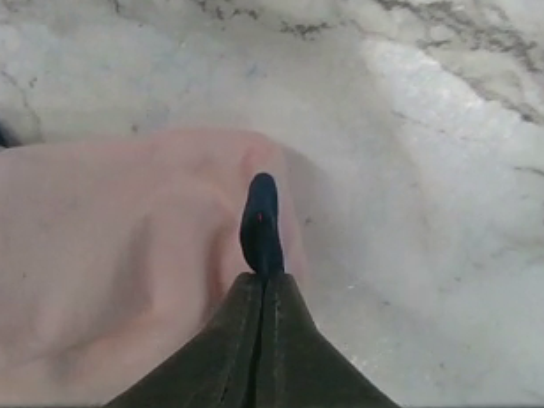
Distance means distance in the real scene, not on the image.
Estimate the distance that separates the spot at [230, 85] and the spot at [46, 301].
about 7.1 cm
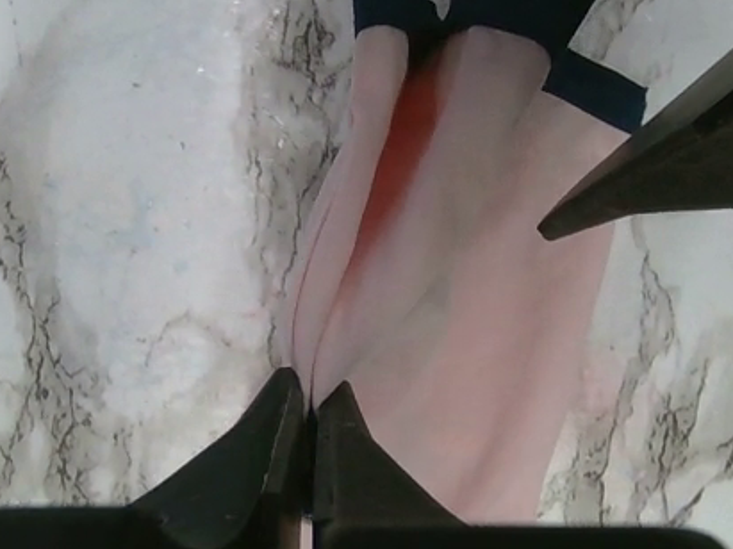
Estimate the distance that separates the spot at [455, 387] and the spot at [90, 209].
about 13.0 cm
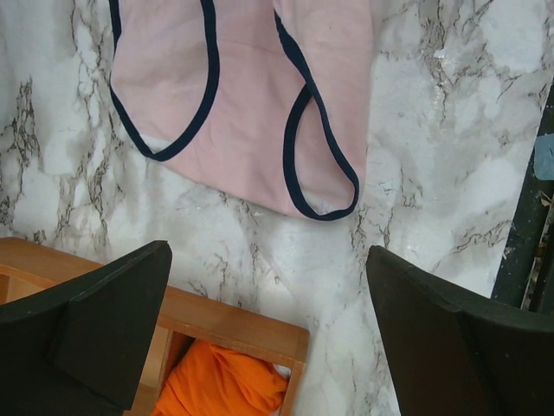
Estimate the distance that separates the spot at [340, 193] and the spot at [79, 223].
about 21.1 cm
